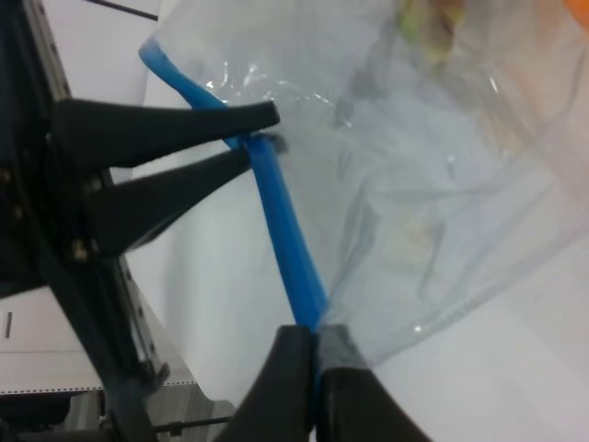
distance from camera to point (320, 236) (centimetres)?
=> ~34.8 centimetres
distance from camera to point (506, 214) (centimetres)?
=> ~23.9 centimetres
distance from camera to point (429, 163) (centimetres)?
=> ~28.0 centimetres
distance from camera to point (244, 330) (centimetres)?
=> ~43.3 centimetres
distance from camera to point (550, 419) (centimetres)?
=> ~21.1 centimetres
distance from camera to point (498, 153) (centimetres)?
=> ~24.5 centimetres
